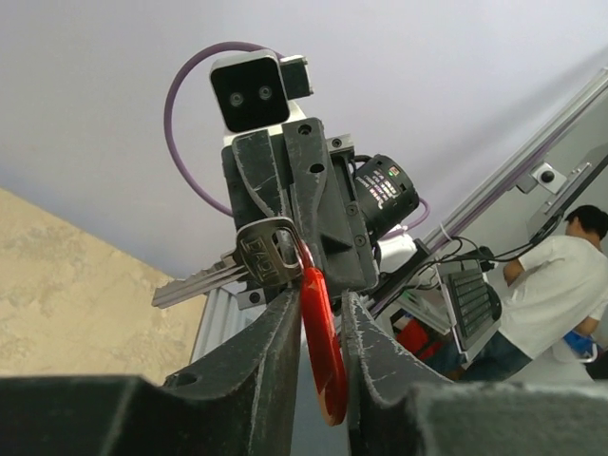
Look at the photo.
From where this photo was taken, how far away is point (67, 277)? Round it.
70 cm
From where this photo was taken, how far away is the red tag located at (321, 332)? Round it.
13 cm
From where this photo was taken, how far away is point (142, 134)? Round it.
74 cm
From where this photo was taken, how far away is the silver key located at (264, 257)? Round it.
14 cm
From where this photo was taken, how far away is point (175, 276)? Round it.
88 cm
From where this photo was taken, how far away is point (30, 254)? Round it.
69 cm
